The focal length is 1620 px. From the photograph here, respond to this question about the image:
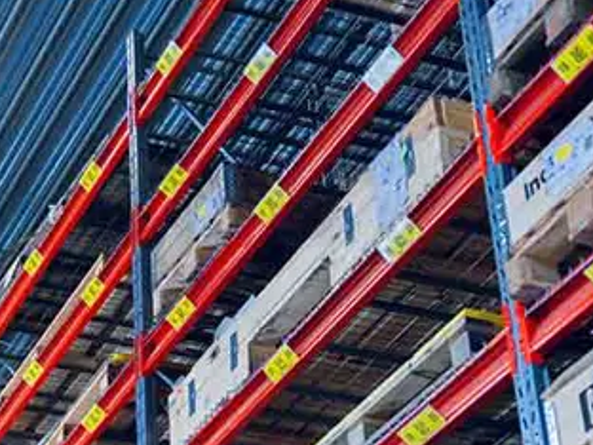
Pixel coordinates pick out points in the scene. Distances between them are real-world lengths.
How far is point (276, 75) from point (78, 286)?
3178mm

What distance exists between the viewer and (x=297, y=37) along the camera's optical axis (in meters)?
8.83

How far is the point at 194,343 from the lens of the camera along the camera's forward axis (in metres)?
10.6

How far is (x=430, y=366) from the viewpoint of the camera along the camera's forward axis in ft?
24.2

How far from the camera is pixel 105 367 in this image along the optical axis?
33.7 ft

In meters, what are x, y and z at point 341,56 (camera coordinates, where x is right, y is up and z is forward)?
(0.28, 1.07, 10.59)

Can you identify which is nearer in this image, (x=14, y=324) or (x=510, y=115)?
(x=510, y=115)

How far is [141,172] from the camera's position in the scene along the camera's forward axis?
1023 cm

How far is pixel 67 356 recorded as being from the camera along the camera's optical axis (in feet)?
37.7

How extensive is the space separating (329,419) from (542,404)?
2936 millimetres

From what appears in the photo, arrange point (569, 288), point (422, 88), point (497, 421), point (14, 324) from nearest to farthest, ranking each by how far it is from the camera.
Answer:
point (569, 288)
point (497, 421)
point (422, 88)
point (14, 324)

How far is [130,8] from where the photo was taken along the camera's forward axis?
12667 millimetres

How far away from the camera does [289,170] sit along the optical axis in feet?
28.2

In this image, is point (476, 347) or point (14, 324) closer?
point (476, 347)

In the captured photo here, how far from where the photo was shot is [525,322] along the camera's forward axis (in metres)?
6.58

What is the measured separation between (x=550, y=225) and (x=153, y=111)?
4329 mm

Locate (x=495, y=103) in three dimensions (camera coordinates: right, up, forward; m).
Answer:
(0.85, 0.51, 7.10)

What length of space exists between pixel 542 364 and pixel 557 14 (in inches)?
58.0

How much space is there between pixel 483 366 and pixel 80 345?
17.3 ft

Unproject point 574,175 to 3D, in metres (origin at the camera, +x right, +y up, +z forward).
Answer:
(1.08, 0.18, 6.43)

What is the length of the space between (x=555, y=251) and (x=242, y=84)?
307 centimetres

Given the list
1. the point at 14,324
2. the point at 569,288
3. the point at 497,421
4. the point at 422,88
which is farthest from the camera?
the point at 14,324

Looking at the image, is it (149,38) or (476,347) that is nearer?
(476,347)
